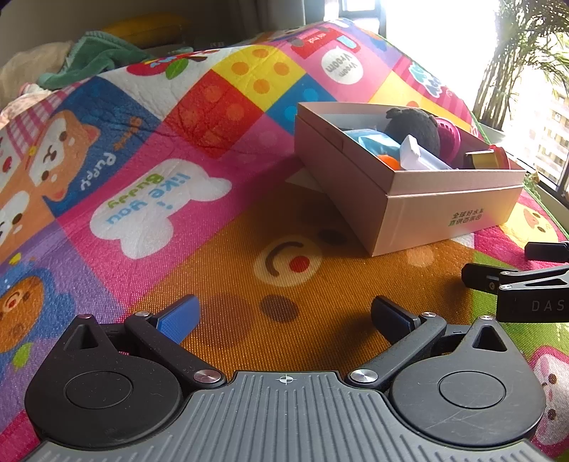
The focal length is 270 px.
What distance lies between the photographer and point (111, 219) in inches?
8.89

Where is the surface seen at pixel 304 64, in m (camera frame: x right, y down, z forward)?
(0.027, -0.259, 0.343)

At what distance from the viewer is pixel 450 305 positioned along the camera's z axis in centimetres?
15.4

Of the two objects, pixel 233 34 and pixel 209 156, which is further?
pixel 233 34

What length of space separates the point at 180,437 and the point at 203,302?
124 mm

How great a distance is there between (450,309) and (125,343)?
187 mm

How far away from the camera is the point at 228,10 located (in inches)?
26.29

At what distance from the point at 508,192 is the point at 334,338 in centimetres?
22.3

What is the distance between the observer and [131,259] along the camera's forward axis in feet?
0.607

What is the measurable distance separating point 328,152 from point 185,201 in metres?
0.144

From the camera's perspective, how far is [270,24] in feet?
1.845

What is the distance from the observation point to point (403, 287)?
0.549ft

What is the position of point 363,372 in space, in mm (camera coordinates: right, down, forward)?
(20, 36, 60)

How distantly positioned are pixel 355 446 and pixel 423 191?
161mm

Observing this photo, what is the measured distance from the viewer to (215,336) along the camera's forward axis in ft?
0.457

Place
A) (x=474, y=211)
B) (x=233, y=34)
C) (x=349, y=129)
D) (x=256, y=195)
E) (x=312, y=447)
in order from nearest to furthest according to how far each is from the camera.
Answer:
1. (x=312, y=447)
2. (x=474, y=211)
3. (x=256, y=195)
4. (x=349, y=129)
5. (x=233, y=34)

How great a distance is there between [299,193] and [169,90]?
0.769ft

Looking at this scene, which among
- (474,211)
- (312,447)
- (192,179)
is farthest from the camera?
(192,179)

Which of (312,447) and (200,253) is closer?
(312,447)

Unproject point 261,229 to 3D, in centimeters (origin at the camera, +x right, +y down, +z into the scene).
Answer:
(-2.0, -0.4, 21.3)

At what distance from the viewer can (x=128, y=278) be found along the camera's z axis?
0.170m

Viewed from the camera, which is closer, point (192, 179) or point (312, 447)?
point (312, 447)

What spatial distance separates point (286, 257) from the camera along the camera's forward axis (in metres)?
0.188
